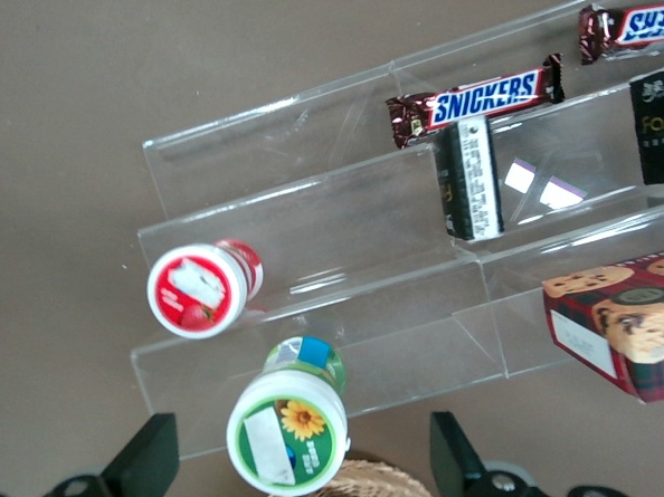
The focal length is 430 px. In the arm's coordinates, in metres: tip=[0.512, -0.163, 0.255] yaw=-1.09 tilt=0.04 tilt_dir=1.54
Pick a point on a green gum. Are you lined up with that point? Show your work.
Green gum: at (288, 430)
Spot straight below the gripper: (315, 373)
Gap right in the picture ≈ -0.012 m
Gap up in the picture ≈ -0.021 m
Picture right, in the arm's axes = (cos(yaw), sin(yaw)) = (cos(-1.09), sin(-1.09)) = (0.462, -0.887)
Picture up, in the arm's axes = (-sin(yaw), cos(yaw)) = (0.887, 0.462)
Move = gap right * picture right + gap up * picture up = -0.012 * (0.462, -0.887) + (-0.021) * (0.887, 0.462) = (-0.024, 0.001) m
New position = tip + move = (0.512, -0.163) + (-0.024, 0.001) = (0.488, -0.162) m
Distance to move = sqrt((-0.024)^2 + 0.001^2) = 0.024 m
Lined up (within 0.02 m)? 0.024 >= 0.02, so no
